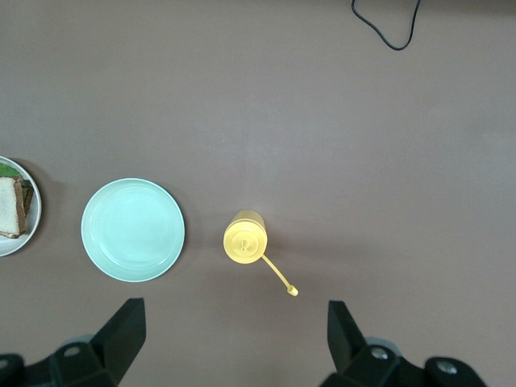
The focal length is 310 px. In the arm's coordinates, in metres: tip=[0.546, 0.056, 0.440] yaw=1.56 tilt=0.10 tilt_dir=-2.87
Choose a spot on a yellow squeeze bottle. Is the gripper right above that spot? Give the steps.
Yellow squeeze bottle: at (244, 235)
Going straight down, the gripper lands at: (256, 233)
Gap right in the picture ~ -0.016 m
Gap up in the picture ~ -0.003 m
Picture right, in the arm's axes = (cos(yaw), sin(yaw)) = (cos(1.56), sin(1.56)) = (0.011, 1.000)
Picture up, in the arm's axes = (-sin(yaw), cos(yaw)) = (-1.000, 0.011)
Move = gap right * picture right + gap up * picture up = -0.016 * (0.011, 1.000) + (-0.003) * (-1.000, 0.011) = (0.003, -0.016) m
New position = tip + move = (0.546, 0.056) + (0.003, -0.016) = (0.549, 0.040) m
Distance to move = sqrt(0.003**2 + (-0.016)**2) = 0.016 m
Lined up (within 0.02 m)? 0.016 < 0.02, so yes
